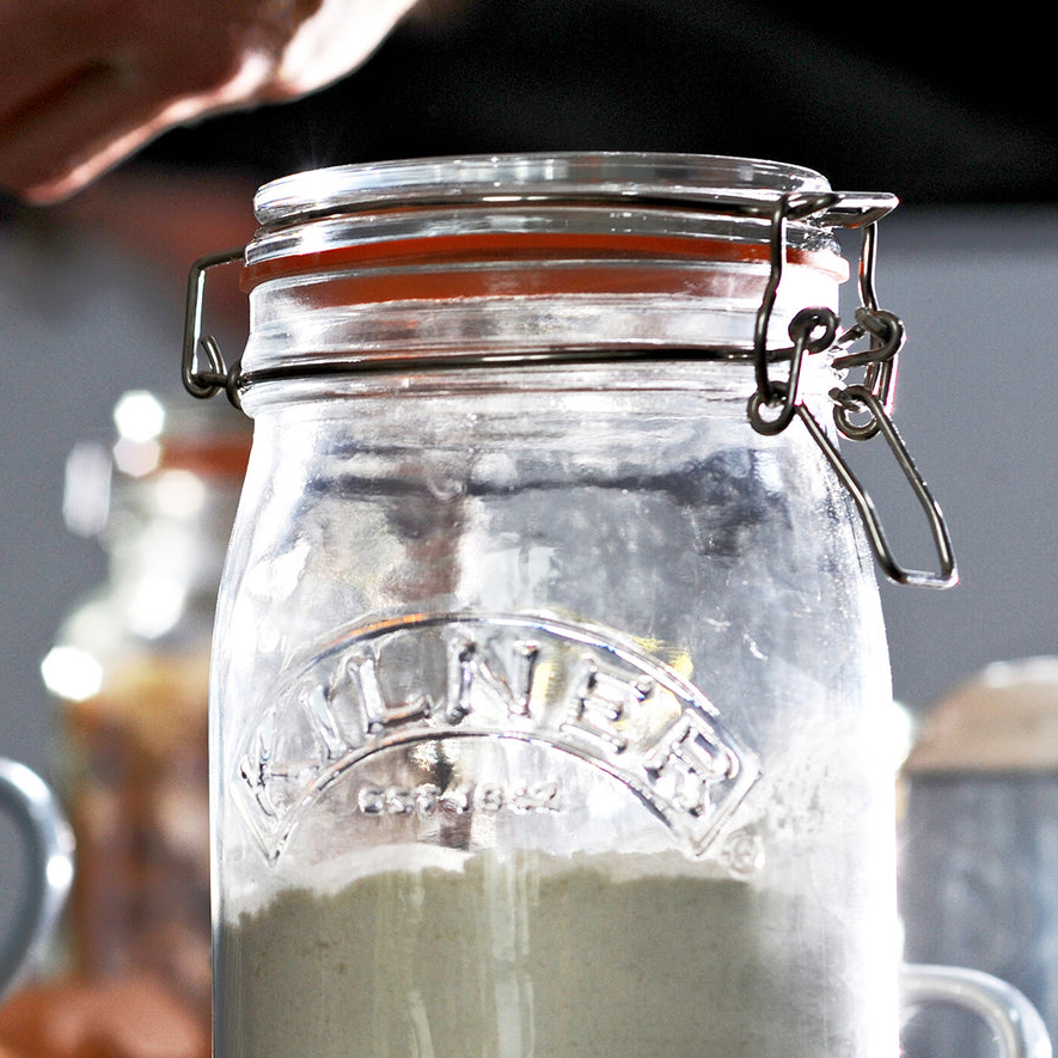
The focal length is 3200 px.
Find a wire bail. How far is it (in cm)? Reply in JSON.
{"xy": [766, 392], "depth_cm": 48.0}
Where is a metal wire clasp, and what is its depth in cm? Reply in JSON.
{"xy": [851, 397], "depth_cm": 51.7}
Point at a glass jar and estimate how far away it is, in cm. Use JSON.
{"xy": [554, 732], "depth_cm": 47.7}
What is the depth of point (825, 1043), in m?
0.476
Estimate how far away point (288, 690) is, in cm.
49.6
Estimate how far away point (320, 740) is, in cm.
49.0
